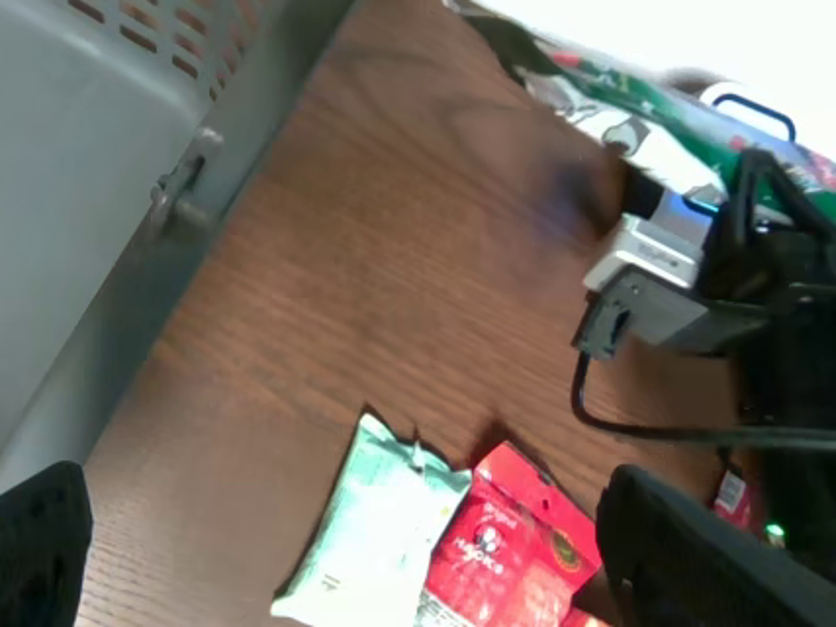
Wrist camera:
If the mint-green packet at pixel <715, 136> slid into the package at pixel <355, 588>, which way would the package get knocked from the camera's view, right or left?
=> left
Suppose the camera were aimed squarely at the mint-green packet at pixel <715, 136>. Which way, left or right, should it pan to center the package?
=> left
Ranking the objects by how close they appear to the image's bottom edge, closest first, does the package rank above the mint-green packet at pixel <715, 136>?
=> yes
